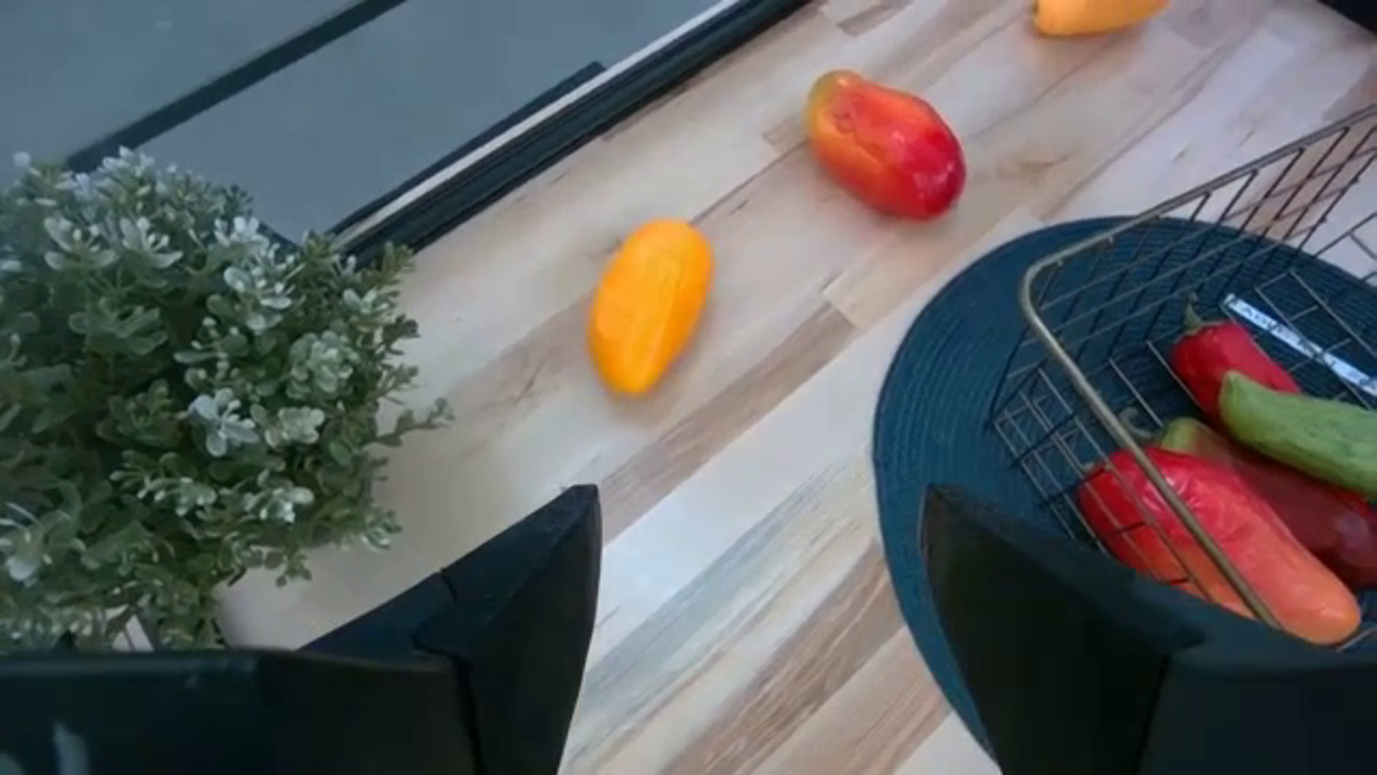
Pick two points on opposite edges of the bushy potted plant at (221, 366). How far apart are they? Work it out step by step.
Actual span ≈ 15.4 cm
Edges: (221, 188), (221, 586)
Span in pixels = 586 − 188 = 398 px
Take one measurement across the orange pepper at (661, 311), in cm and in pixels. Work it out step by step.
Actual span ≈ 5.8 cm
Edges: (599, 284), (695, 327)
Span in pixels = √((695 − 599)² + (327 − 284)²) = 105 px
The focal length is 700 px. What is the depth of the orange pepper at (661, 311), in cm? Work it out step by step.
Distance = focal length × actual span ÷ span in pixels = 700 × 5.8 ÷ 105 = 38.7 cm
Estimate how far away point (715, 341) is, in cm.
42.3
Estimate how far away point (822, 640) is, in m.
0.36
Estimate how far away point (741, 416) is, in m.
0.40
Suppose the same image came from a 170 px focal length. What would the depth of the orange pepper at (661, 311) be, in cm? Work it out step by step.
Distance = focal length × actual span ÷ span in pixels = 170 × 5.8 ÷ 105 = 9.4 cm
